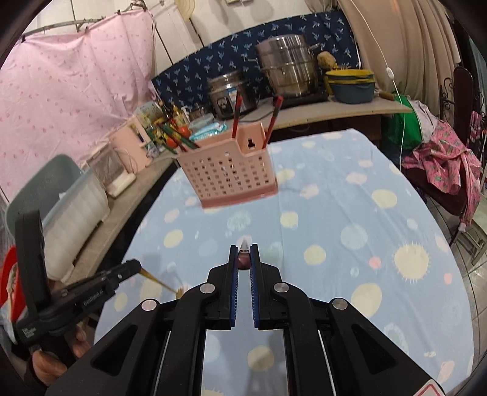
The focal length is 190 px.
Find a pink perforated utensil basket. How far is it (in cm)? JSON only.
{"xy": [229, 171], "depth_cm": 37.3}
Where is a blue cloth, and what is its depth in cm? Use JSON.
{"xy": [183, 84], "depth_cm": 111.6}
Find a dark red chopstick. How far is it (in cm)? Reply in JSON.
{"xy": [239, 97], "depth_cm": 28.1}
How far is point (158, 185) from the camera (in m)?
0.666
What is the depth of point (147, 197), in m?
0.600
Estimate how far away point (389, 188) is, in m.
0.293
